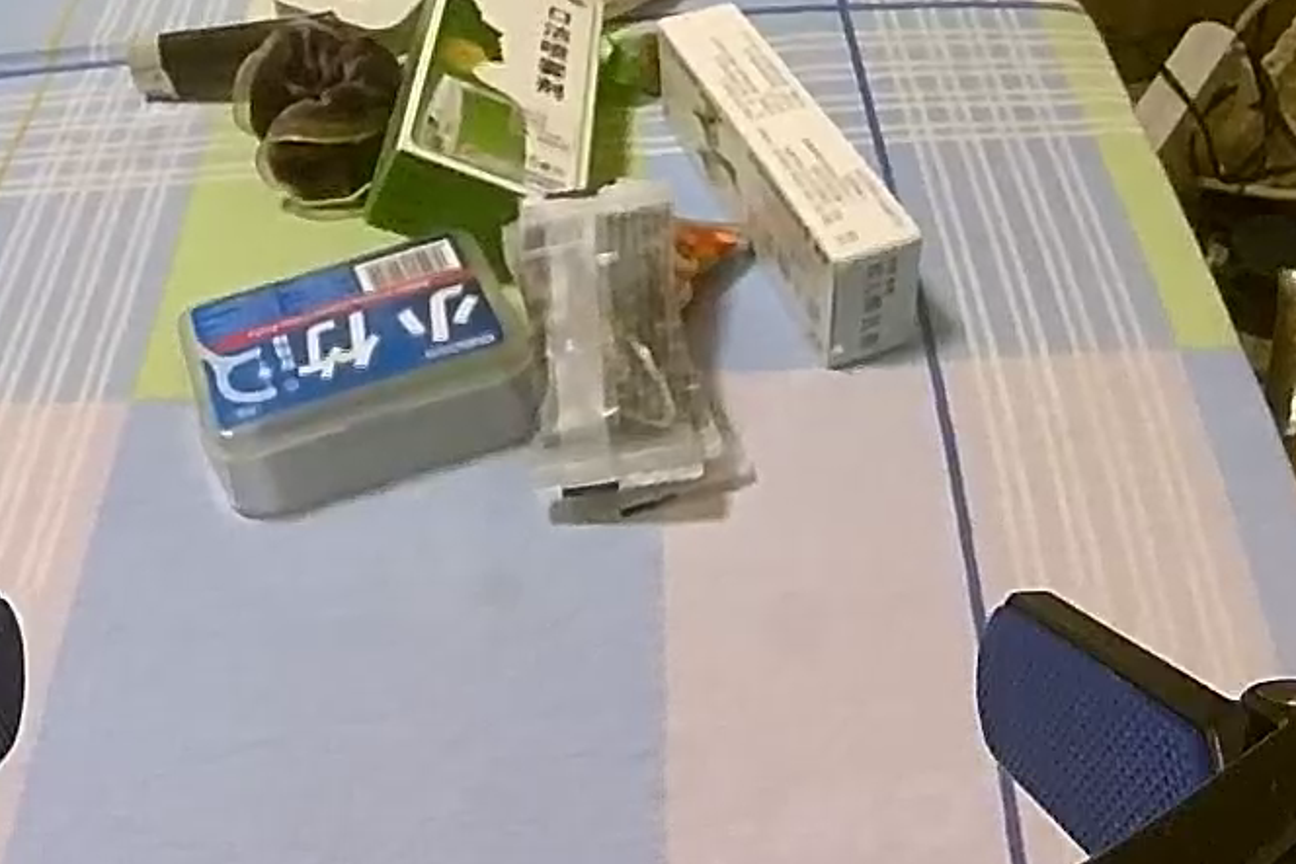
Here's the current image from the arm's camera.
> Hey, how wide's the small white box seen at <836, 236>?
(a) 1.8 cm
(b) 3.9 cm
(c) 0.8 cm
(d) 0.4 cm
b
